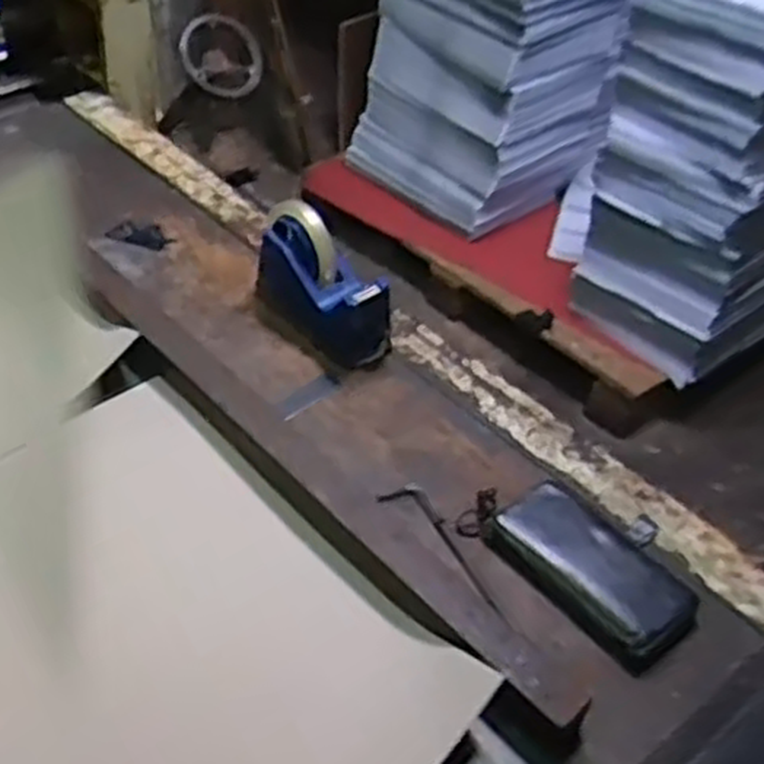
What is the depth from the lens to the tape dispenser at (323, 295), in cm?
92.8
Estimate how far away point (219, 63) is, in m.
1.289
